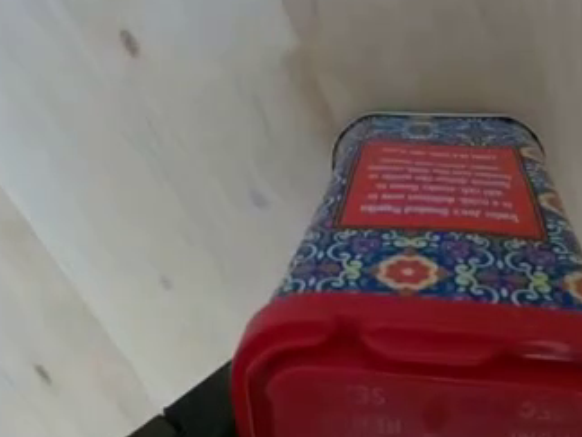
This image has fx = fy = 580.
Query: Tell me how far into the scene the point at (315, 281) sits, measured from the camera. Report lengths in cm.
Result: 6.7
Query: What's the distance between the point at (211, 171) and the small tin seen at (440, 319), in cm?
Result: 10.1
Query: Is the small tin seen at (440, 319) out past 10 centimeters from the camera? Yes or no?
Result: no
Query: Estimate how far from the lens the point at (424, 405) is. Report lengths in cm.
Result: 5.9
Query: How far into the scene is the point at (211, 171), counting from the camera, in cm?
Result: 15.1
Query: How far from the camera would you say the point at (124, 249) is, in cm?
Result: 16.7
